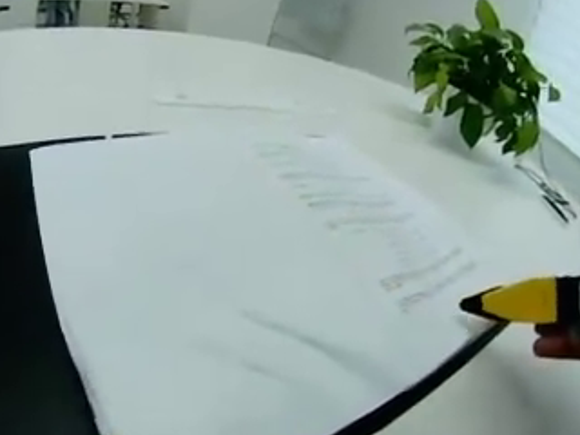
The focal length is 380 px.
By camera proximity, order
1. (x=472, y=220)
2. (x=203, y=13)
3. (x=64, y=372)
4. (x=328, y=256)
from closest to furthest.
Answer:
(x=64, y=372)
(x=328, y=256)
(x=472, y=220)
(x=203, y=13)

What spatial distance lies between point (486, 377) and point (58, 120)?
1.469 feet

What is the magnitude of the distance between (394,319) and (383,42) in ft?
9.562

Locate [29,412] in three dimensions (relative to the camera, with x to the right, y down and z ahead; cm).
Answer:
(-10.6, 8.0, 11.6)

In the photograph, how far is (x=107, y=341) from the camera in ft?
0.520

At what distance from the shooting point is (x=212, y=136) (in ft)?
1.234

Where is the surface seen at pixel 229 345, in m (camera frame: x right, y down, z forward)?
(-0.029, 0.064, 0.182)

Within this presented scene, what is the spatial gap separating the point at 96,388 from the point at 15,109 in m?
0.348

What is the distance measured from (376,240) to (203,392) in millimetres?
201

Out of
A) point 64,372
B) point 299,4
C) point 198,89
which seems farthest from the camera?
point 299,4

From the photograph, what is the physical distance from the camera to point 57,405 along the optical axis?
0.410 feet

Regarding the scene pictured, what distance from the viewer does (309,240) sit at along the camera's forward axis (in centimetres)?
27.9

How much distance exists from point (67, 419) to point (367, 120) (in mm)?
678

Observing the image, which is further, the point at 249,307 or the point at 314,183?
the point at 314,183

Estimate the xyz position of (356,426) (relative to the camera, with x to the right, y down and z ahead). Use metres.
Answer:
(0.038, 0.104, 0.173)

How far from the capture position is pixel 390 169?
0.506 metres

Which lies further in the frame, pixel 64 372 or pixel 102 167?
pixel 102 167

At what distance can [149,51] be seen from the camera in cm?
66.8

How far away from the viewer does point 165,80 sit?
525mm

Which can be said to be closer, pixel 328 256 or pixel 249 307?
pixel 249 307

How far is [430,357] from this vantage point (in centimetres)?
21.8

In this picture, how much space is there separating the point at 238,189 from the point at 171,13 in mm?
2892

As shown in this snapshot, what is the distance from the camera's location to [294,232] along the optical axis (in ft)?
0.920
